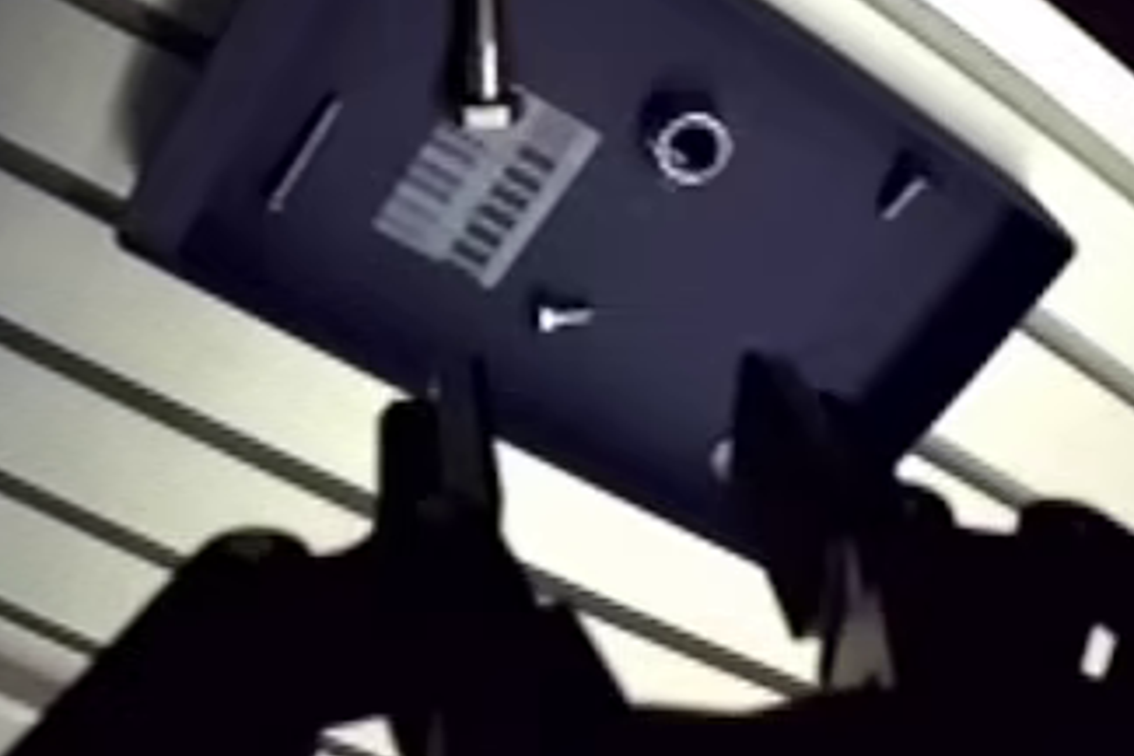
Estimate how far from the lens the dark tray is.
Seen from the camera, the dark tray lies at a depth of 0.343 m.
the barcode label how wide
The barcode label is roughly 0.036 m across.
